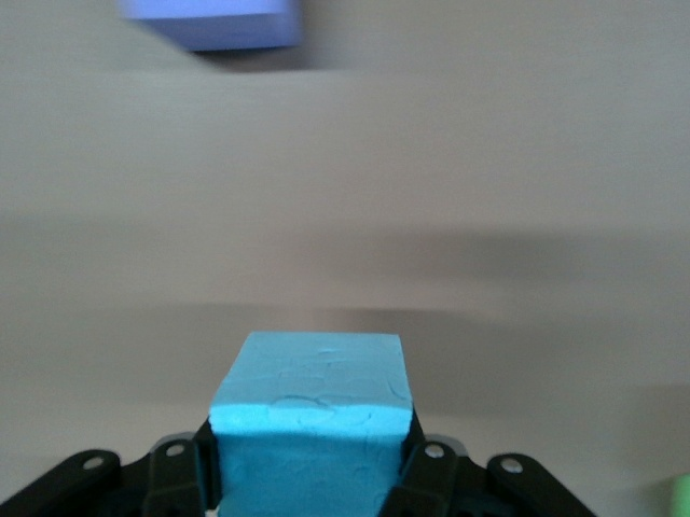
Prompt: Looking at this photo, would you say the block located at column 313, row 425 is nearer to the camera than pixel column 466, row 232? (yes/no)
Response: yes

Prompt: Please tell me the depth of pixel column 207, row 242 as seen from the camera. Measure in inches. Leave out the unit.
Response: 10.2

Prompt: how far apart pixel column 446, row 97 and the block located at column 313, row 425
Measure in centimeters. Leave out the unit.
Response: 19.3

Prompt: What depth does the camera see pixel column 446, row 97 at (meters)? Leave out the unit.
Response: 0.233

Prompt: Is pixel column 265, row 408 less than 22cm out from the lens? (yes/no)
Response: yes

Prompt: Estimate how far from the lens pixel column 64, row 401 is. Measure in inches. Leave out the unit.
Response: 11.5

